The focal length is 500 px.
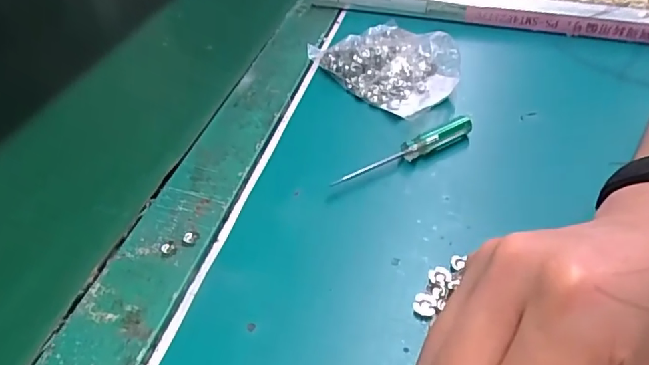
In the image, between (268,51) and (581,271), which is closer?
(581,271)

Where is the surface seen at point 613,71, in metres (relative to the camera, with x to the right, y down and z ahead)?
(0.268, -0.103, 0.466)

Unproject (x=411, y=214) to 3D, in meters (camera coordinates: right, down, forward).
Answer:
(0.054, 0.020, 0.310)

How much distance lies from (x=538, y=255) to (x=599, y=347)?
0.102ft

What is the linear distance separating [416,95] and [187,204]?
197 mm

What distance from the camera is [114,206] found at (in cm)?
32.5

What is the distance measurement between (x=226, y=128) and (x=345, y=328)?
0.185 m

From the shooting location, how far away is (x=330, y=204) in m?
0.319

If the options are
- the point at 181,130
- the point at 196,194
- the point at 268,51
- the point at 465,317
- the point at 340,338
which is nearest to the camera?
the point at 465,317

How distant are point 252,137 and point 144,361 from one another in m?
0.172

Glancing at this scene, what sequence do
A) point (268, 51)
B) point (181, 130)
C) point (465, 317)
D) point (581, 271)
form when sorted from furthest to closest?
point (268, 51) → point (181, 130) → point (465, 317) → point (581, 271)

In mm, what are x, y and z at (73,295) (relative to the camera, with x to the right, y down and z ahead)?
(-138, 62, 275)

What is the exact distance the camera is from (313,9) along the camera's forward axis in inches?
20.28

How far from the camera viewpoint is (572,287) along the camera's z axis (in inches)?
5.73

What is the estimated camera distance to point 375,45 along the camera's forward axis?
16.97 inches

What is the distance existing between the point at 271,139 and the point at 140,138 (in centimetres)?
10.8

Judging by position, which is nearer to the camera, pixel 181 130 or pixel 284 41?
pixel 181 130

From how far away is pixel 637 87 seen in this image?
461mm

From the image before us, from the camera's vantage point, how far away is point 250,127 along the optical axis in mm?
371

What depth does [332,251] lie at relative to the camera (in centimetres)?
29.0

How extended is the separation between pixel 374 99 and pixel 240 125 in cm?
10.6

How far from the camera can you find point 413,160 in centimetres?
34.4

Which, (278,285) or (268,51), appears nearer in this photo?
(278,285)
